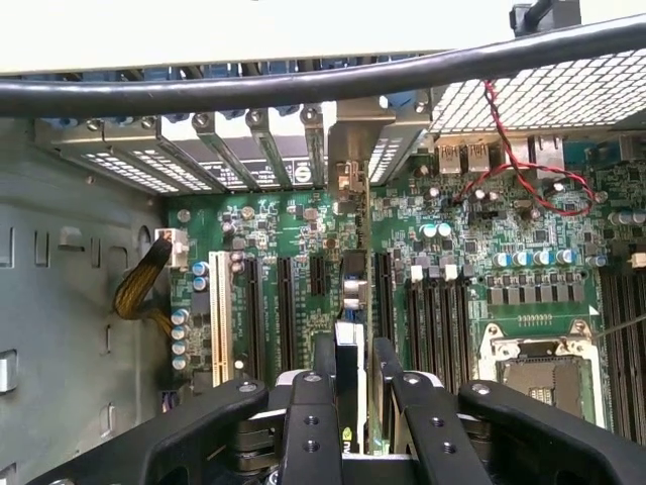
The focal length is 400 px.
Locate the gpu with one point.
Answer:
(350,293)

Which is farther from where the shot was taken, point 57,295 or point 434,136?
point 434,136

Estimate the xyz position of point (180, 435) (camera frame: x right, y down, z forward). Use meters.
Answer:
(-0.030, 0.040, 0.083)

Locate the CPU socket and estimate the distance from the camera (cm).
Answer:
(545, 368), 24.6 cm

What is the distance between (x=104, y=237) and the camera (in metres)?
0.197

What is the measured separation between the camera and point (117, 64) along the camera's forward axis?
106 millimetres

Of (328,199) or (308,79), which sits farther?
(328,199)

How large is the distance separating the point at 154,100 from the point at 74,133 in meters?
0.071

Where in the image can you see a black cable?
(323, 81)

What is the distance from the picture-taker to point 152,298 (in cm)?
23.7

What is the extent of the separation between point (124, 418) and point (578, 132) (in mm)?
298

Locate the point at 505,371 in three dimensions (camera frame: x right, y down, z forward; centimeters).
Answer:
(11.4, 7.7, 24.6)

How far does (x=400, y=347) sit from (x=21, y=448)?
0.624 ft

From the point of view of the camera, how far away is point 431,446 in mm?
77

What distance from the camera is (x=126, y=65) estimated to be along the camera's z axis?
10.6cm

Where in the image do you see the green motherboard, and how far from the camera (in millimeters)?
[293,221], 256 millimeters

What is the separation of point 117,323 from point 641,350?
311 mm

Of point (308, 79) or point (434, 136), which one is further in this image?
point (434, 136)

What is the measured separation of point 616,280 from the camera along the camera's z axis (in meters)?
0.248

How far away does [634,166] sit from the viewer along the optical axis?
0.256 m

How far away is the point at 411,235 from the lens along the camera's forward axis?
0.254 meters
